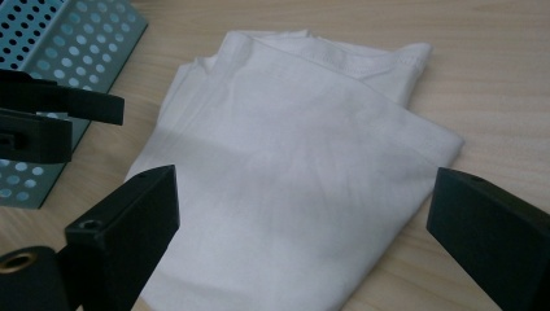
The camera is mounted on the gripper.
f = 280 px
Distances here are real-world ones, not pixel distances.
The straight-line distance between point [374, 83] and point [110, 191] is twenty-six centimetres.
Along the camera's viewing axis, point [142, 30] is thirty-six centimetres out.
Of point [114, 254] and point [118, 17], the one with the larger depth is point [118, 17].
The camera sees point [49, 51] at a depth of twenty-nine centimetres.
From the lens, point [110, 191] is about twenty-eight centimetres away.
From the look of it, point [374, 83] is eighteen centimetres from the camera.
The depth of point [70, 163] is thirty-three centimetres.
